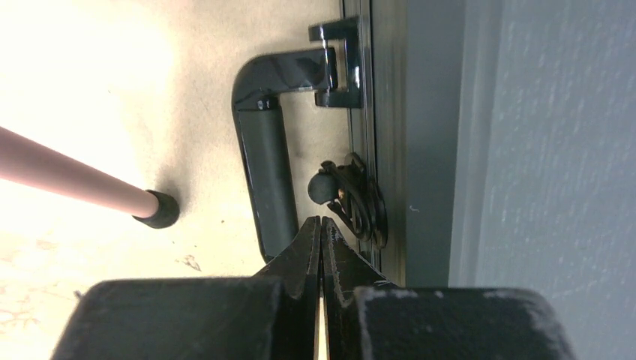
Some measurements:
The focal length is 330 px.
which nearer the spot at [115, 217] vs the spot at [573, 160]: The spot at [573, 160]
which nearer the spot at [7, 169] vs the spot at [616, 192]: The spot at [7, 169]
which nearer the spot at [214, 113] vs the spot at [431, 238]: The spot at [431, 238]
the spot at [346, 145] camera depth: 7.6 inches
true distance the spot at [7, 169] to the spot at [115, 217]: 4.4 inches
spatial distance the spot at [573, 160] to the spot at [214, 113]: 6.3 inches
